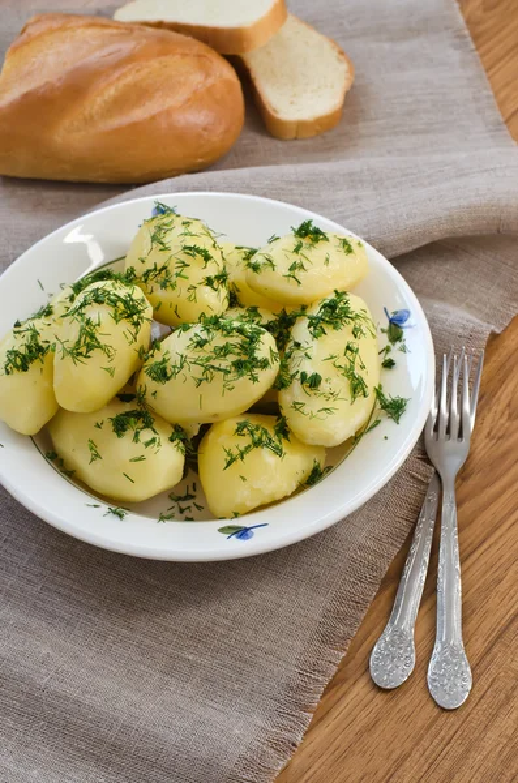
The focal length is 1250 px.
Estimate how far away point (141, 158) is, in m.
0.748
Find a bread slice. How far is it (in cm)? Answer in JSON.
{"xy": [299, 81], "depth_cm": 82.8}
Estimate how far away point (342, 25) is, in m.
0.886
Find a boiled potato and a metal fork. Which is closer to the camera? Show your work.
Boiled potato: pixel (330, 371), depth: about 53.9 cm
Metal fork: pixel (448, 465), depth: about 60.4 cm
Comparison: 53.9 < 60.4
Answer: boiled potato
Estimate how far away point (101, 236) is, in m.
0.643
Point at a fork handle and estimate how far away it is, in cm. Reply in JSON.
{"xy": [449, 615], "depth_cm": 55.5}
